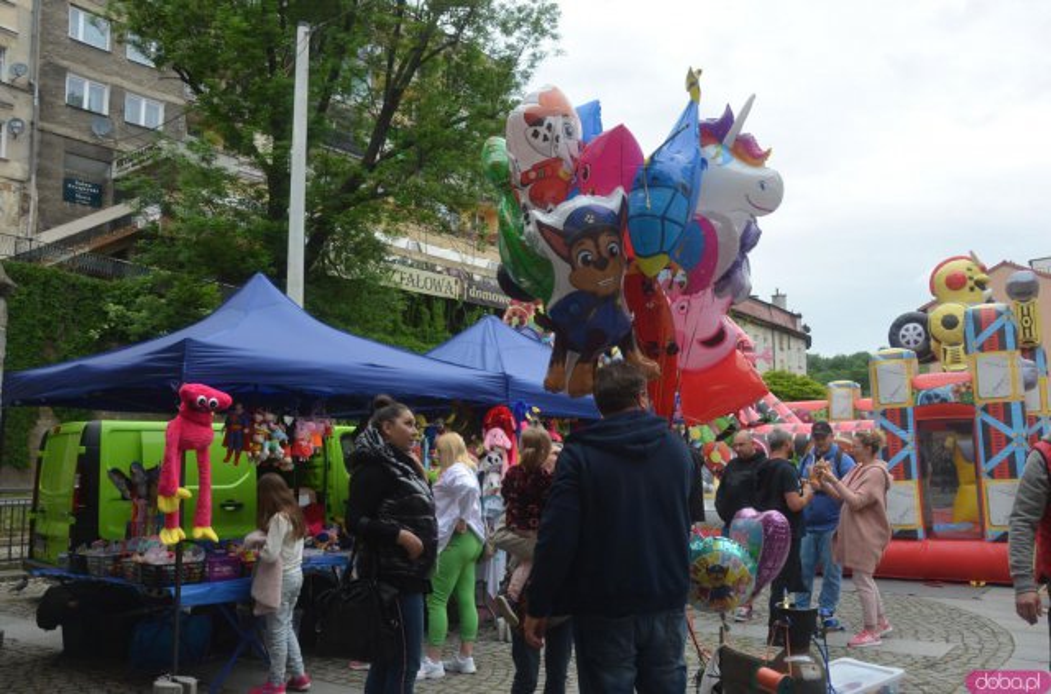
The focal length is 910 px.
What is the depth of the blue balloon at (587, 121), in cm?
599.6
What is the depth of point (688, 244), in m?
5.52
